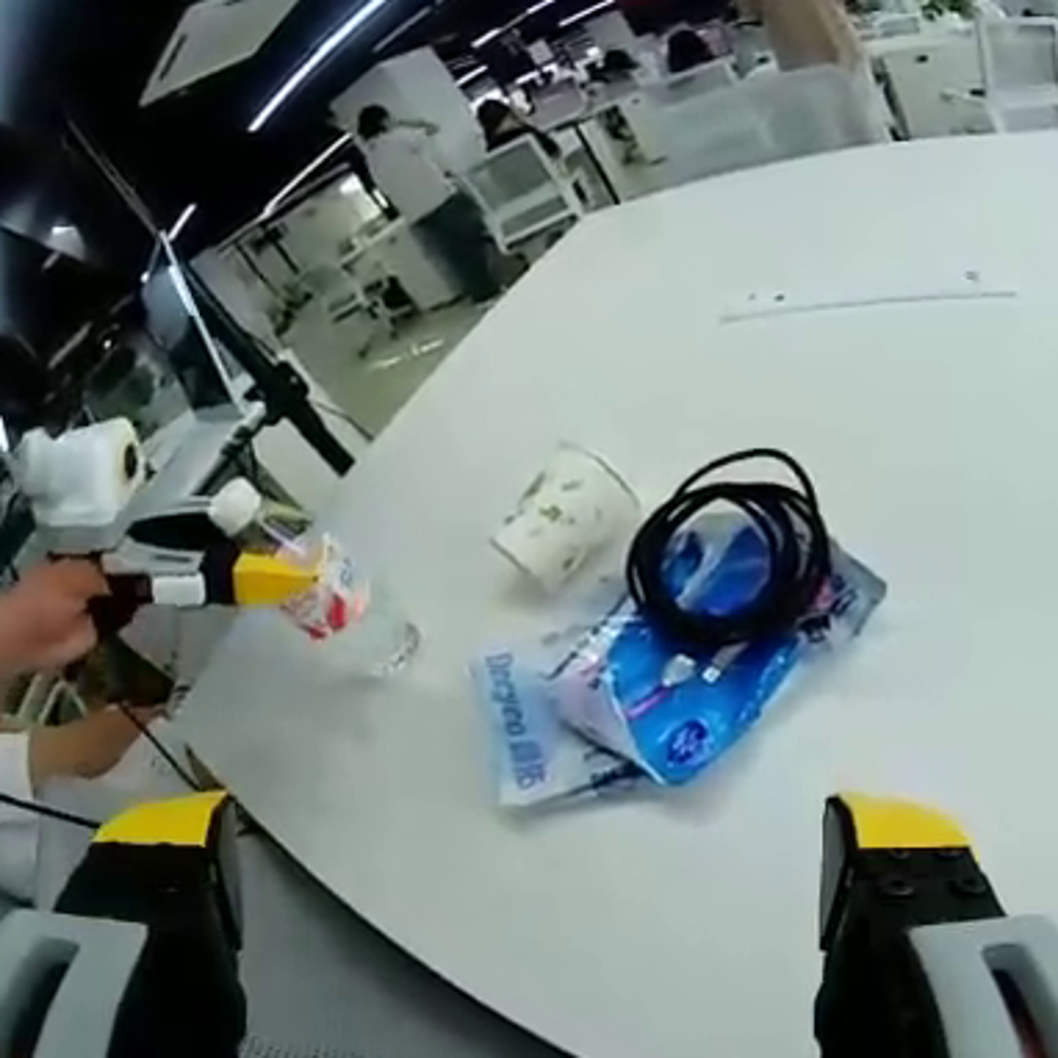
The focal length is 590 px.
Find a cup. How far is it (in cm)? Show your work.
Location: (577, 505)
Endpoints: (517, 567), (613, 471)
Apparent span = sqrt((613 - 517)^2 + (567 - 471)^2) = 136 px
Actual span ≈ 8.3 cm
Depth = focal length * actual span / apparent span = 590 * 8.3 / 136 = 36.0 cm
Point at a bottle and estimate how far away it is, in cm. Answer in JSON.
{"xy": [342, 613], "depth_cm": 35.4}
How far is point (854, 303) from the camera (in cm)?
42.7
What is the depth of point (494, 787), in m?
0.301
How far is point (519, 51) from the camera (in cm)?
268.0
